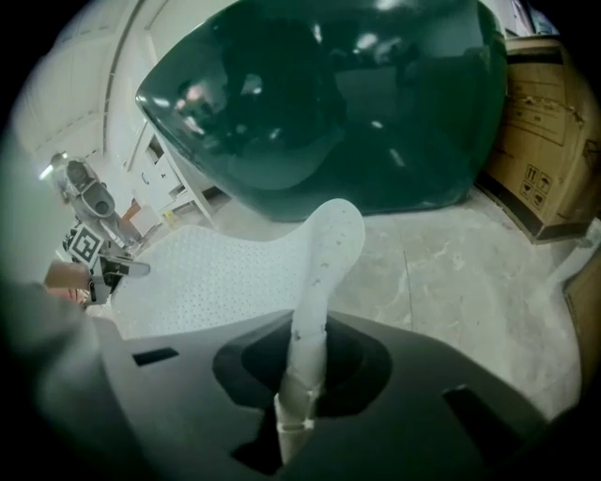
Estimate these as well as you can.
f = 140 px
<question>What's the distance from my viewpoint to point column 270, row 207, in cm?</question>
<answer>about 43.7cm</answer>
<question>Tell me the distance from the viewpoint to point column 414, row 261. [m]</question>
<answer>about 0.257m</answer>
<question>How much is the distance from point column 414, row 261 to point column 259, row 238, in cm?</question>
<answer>about 45.4cm</answer>
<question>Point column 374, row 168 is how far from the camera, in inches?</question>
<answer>about 11.0in</answer>
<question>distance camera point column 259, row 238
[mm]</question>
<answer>about 480mm</answer>
